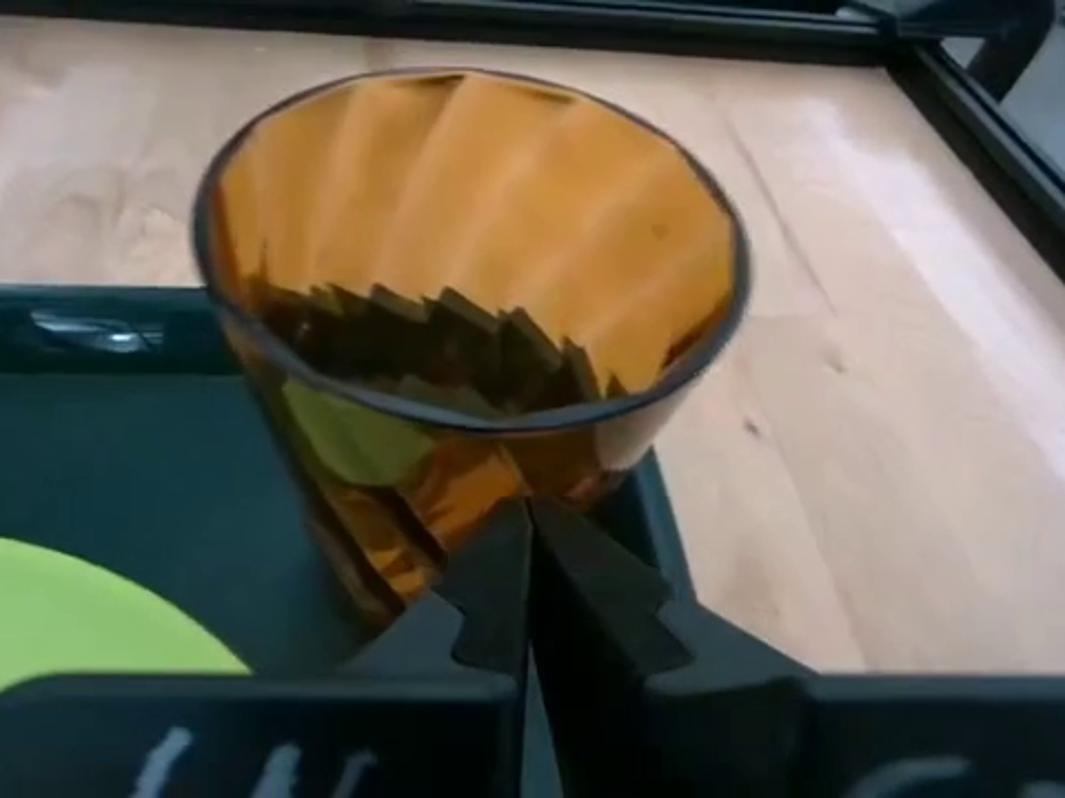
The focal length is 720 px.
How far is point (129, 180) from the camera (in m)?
0.294
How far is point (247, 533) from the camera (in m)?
0.198
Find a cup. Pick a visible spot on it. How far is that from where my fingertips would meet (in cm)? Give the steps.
Where the fingertips would meet: pixel (517, 523), depth ≈ 10.9 cm
Cup: pixel (471, 244), depth ≈ 15.0 cm
Forward = object depth - fingertip depth = 15.0 - 10.9 = 4.1 cm
Right of the fingertips ≈ -0.6 cm
Down from the fingertips ≈ -5.1 cm
Distance = sqrt(forward^2 + right^2 + down^2) = sqrt(4.1^2 + (-0.6)^2 + (-5.1)^2) = 6.6 cm
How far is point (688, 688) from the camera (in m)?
0.054
